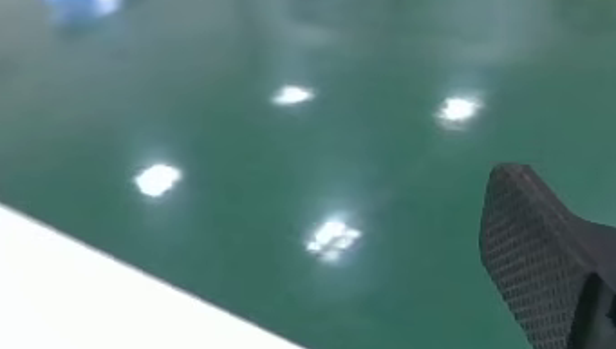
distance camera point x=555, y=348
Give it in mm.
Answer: Relative to the camera, point x=555, y=348 sits at a depth of 129 millimetres.
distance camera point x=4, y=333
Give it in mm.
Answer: Relative to the camera, point x=4, y=333 sits at a depth of 690 millimetres.
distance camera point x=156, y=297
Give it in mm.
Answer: Relative to the camera, point x=156, y=297 sits at a depth of 689 millimetres.
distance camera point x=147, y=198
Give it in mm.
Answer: Relative to the camera, point x=147, y=198 sits at a depth of 2632 millimetres.
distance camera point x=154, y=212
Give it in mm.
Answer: Relative to the camera, point x=154, y=212 sits at a depth of 2557 millimetres.
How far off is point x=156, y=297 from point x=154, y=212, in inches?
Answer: Measured in 3D, the distance from point x=154, y=212 to point x=156, y=297 is 75.0 inches.
